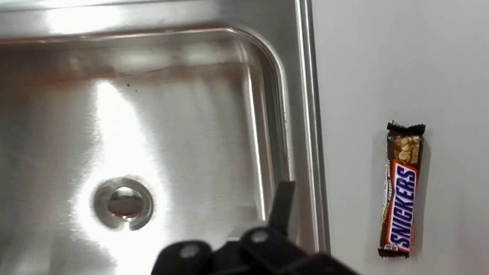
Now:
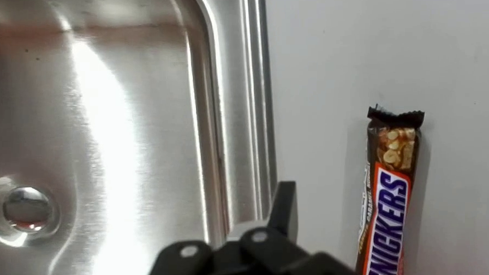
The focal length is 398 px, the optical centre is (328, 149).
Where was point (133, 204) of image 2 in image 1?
[206, 197]
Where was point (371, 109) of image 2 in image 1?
[389, 124]
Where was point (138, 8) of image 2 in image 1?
[213, 52]
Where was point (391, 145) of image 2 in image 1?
[403, 147]
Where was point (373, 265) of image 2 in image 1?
[393, 229]
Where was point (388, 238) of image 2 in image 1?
[404, 210]
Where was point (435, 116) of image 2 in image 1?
[433, 126]
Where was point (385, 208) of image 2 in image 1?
[401, 190]
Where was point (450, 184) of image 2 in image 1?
[445, 173]
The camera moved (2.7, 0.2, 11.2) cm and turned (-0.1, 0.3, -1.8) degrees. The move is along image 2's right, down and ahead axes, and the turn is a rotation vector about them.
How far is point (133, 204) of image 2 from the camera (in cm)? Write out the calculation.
Same point in image 1: (206, 197)
Lens distortion: small
With the camera's turn undone = (206, 197) rotated by (0.1, -0.3, 1.8) degrees = (202, 192)
Disparity in x = 202 − 133 = 69 px
Pixels from centre = 202 − 328 = -126 px
Depth = (focal length × move right − pixels from centre × move ahead) / disparity = (398 × 2.7 − (-126) × 11.2) / 69 = (1074.6 − (-1411.2)) / 69 = 2485.8 / 69 = 36.0 cm
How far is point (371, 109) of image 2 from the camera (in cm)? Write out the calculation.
Same point in image 1: (389, 124)
Lens distortion: small
With the camera's turn undone = (389, 124) rotated by (0.1, -0.3, 1.8) degrees = (388, 125)
Disparity in x = 388 − 371 = 17 px
Pixels from centre = 388 − 328 = 60 px
Depth = (focal length × move right − pixels from centre × move ahead) / disparity = (398 × 2.7 − 60 × 11.2) / 17 = (1074.6 − 672) / 17 = 402.6 / 17 = 23.7 cm
